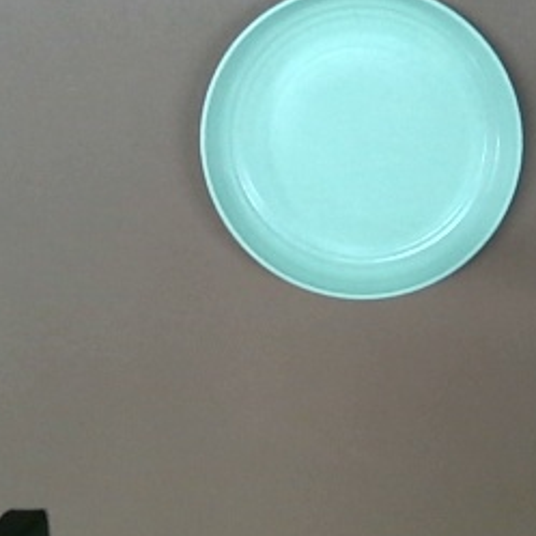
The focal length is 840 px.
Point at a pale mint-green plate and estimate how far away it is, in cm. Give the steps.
Position in the image: (360, 119)
Opposite edges: (248, 27), (473, 252)
Size in the image = sqrt((473 - 248)^2 + (252 - 27)^2) = 318 px
True size ≈ 19.8 cm
Distance = focal length * true size / size in the image = 840 * 19.8 / 318 = 52.3 cm
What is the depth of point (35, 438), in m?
0.623
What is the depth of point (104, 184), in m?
0.560
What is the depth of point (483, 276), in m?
0.565
